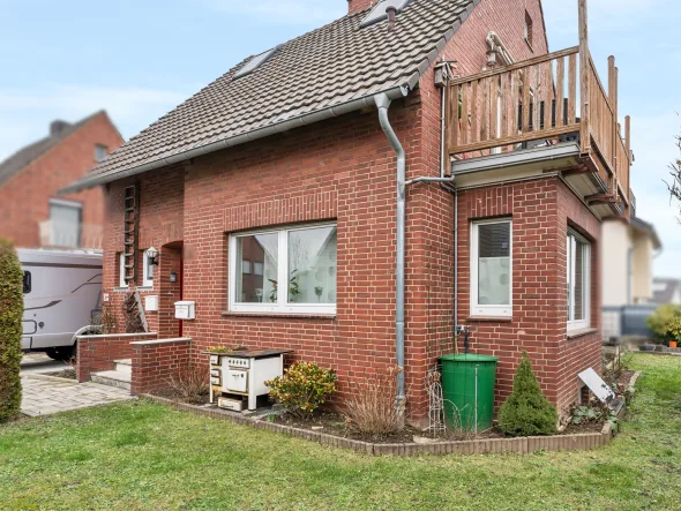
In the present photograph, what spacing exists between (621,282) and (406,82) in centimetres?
488

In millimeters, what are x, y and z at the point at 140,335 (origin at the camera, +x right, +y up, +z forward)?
(-3693, -1462, 10557)

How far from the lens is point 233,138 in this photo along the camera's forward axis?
755 cm

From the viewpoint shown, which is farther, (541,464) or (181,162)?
(181,162)

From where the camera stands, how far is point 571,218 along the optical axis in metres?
6.71

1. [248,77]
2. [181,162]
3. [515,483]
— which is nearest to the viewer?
[515,483]

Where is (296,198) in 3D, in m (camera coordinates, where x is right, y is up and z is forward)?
(-0.58, 0.75, 7.35)

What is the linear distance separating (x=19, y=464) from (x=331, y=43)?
7.91 metres

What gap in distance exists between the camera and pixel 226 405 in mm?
7053

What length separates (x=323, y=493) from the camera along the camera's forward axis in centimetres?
444

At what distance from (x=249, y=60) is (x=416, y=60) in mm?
7827

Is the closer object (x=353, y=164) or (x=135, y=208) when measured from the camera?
(x=353, y=164)

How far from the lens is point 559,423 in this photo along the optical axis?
241 inches

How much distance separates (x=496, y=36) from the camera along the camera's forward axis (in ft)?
28.9

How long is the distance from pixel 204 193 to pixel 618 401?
6.63 m

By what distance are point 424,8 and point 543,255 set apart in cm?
450

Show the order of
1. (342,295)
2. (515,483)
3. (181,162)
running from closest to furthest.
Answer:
1. (515,483)
2. (342,295)
3. (181,162)

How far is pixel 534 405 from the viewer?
222 inches

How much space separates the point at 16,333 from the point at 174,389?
2.35 meters

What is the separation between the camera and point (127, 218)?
11.0m

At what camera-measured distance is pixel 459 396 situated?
6.00 metres

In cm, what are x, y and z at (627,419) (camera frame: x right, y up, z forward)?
(362, -206, 690)

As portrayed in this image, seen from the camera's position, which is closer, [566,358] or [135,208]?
[566,358]
